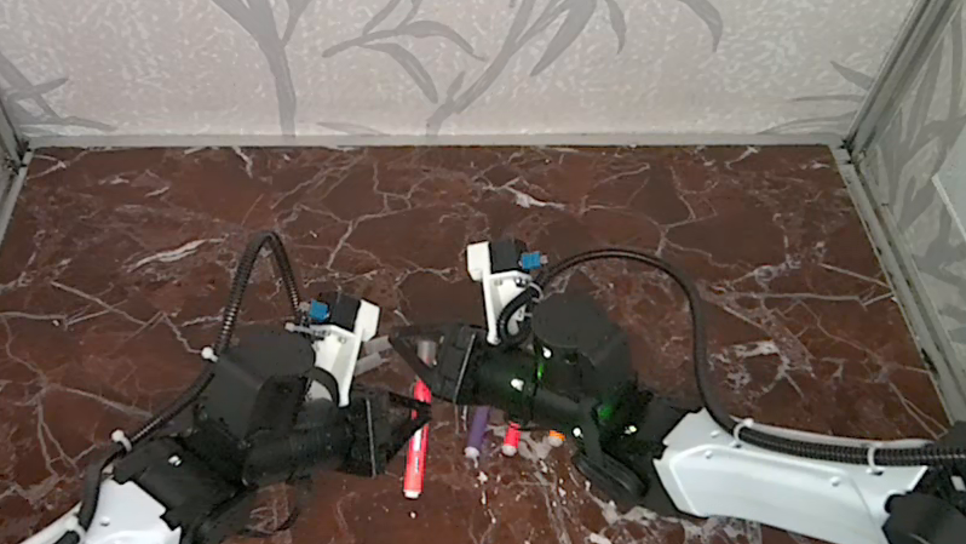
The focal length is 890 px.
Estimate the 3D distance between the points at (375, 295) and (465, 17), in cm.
37.0
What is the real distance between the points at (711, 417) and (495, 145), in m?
0.66
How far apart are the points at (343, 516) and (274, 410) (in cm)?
32.0
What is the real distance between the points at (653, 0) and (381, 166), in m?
0.41
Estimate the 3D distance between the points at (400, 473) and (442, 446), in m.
0.05
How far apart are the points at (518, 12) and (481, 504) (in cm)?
59.8
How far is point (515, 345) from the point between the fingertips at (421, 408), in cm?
10.9
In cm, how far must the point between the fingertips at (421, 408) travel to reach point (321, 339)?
12.7
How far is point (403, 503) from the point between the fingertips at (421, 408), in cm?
16.7
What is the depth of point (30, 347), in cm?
103.4
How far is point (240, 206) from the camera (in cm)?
116.9
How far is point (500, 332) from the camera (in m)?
0.75
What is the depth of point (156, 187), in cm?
119.2
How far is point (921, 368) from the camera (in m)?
1.02
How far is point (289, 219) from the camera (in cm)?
115.6
